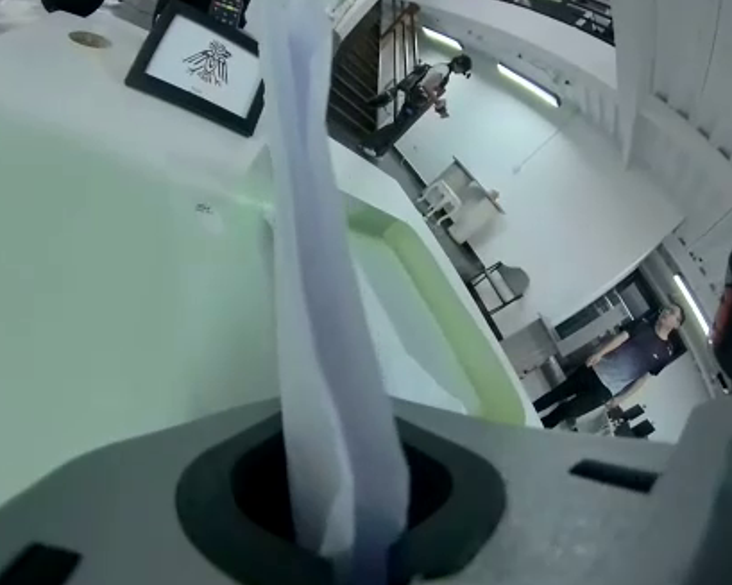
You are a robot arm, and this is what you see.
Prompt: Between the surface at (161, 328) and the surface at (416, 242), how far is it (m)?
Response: 0.266 m

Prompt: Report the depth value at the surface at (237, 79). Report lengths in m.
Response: 0.227 m

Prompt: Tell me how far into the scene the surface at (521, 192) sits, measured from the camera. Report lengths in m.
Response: 3.194 m

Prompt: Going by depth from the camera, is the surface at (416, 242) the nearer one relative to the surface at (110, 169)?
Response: no

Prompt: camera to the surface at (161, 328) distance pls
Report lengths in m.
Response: 0.107 m

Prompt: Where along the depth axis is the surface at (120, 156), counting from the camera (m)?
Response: 0.126 m

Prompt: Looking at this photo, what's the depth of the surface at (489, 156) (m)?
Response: 3.395 m

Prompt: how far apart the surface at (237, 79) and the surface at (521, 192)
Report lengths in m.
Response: 3.825 m

